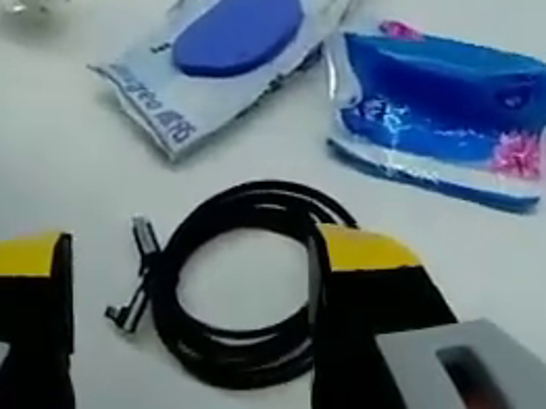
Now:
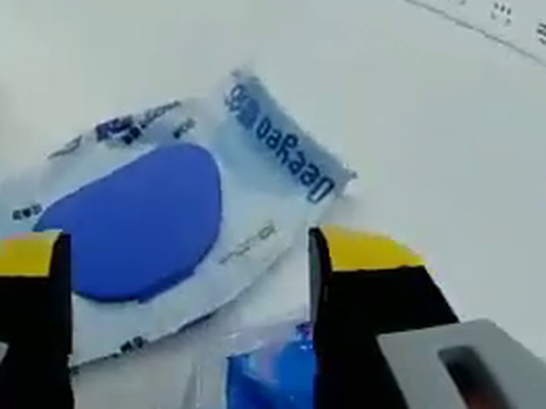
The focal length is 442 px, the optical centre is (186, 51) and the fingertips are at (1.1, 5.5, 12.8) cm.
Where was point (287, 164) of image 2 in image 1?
out of view
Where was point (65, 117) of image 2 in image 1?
out of view
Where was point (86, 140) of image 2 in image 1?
out of view
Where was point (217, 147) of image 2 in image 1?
out of view
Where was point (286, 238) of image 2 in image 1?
out of view
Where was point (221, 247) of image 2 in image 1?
[308, 17]
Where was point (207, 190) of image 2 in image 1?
out of view
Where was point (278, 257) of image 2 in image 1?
[346, 7]
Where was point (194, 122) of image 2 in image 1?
out of view
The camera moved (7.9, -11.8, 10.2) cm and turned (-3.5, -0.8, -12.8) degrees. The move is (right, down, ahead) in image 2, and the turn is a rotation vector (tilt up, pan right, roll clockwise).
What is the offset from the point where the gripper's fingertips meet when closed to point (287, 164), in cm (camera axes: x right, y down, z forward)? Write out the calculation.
In image 1: out of view, so can't triangulate
Depth ~ 22.0 cm
Right of the camera ~ 5.3 cm
Down from the camera ~ 5.9 cm
Offset = (right, down, depth) - fingertips = (5.3, 5.9, 22.0) - (1.1, 5.5, 12.8) = (4.2, 0.4, 9.2) cm
Between the fingers? no
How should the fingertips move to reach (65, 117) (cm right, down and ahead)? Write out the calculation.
In image 1: out of view, so can't triangulate
Depth ~ 28.4 cm
Right of the camera ~ -8.0 cm
Down from the camera ~ 4.4 cm
Offset = (right, down, depth) - fingertips = (-8.0, 4.4, 28.4) - (1.1, 5.5, 12.8) = (-9.1, -1.1, 15.6) cm
Between the fingers? no
